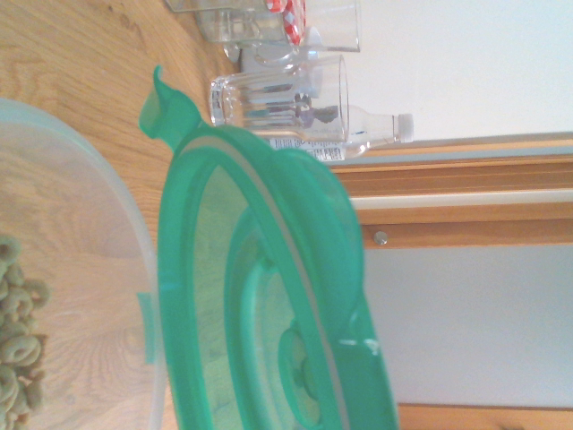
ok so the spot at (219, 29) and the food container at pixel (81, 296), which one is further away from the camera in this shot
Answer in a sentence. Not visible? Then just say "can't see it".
Of the spot at (219, 29) and the food container at pixel (81, 296), the one sitting further away is the spot at (219, 29).

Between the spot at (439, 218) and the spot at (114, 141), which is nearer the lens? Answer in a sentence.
Comparing the spot at (114, 141) and the spot at (439, 218), the smaller distance from the camera belongs to the spot at (114, 141).

